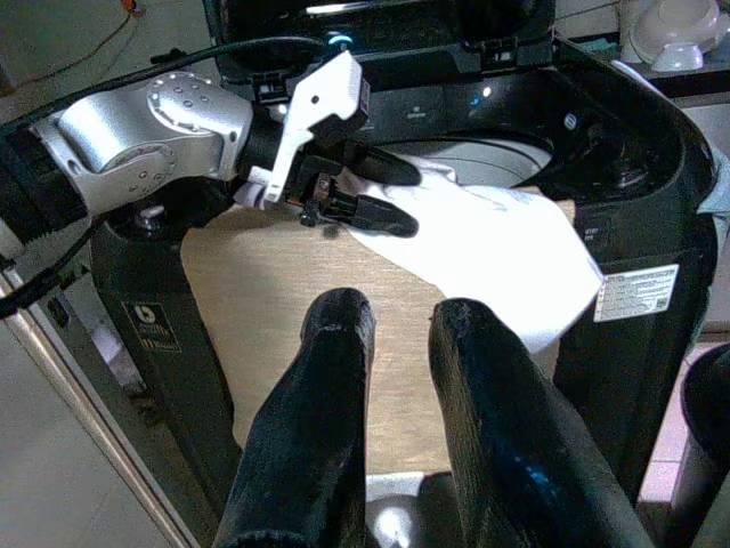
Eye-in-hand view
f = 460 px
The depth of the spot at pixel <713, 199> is 334 millimeters.
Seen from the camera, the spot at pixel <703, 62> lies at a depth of 862 millimeters.
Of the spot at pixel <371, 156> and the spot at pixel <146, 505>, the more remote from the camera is the spot at pixel <146, 505>.
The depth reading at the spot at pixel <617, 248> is 343 millimeters.
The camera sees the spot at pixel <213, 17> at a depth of 642 millimeters.
